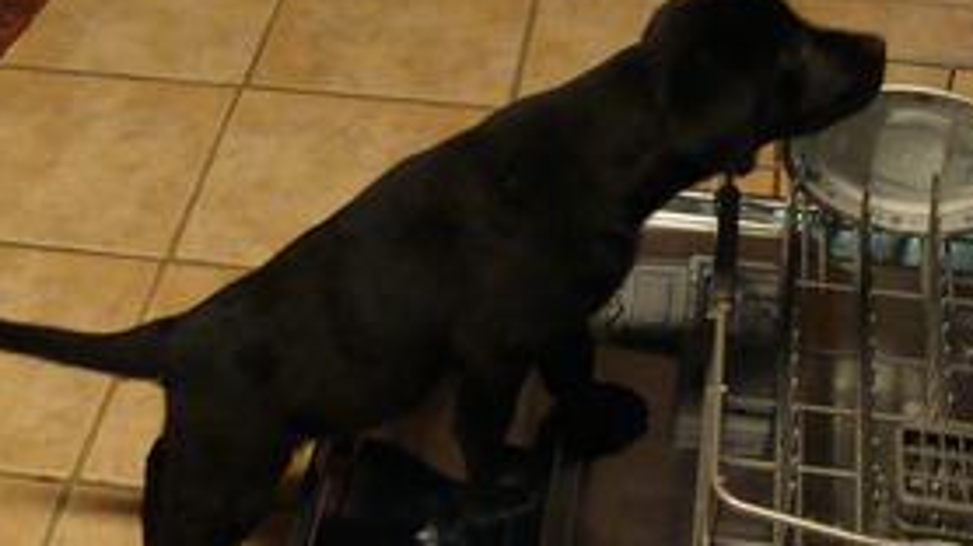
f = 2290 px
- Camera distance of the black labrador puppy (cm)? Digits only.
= 160
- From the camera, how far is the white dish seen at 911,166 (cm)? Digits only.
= 175
